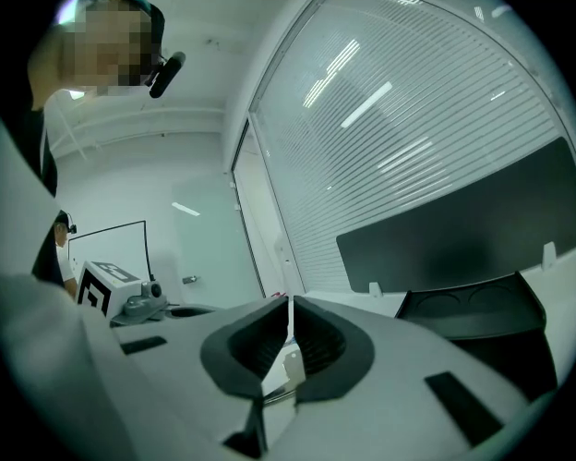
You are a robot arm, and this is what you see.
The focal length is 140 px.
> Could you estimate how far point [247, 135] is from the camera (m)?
1.30 meters.
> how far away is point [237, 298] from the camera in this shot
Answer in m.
1.52 meters.
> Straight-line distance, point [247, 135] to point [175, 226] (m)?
1.40 meters.
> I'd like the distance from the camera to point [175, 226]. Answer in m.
1.48 meters.
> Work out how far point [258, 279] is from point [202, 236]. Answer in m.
0.87 meters.
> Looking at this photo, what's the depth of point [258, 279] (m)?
1.63 meters.
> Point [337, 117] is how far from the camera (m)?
0.45 meters.
